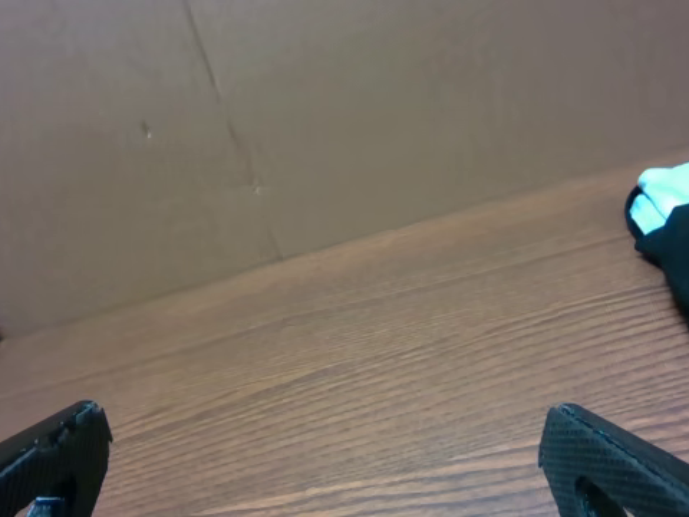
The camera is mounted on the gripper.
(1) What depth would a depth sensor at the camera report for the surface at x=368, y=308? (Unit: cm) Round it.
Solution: ~48 centimeters
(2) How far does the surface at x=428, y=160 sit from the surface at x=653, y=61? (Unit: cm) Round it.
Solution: ~28 centimeters
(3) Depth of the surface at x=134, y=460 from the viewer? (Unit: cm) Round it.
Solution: ~38 centimeters
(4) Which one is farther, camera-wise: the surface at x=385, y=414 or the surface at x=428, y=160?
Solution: the surface at x=428, y=160
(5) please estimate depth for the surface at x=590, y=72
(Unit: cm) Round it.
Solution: ~56 centimeters
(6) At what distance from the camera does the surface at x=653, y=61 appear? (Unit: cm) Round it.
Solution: ~55 centimeters
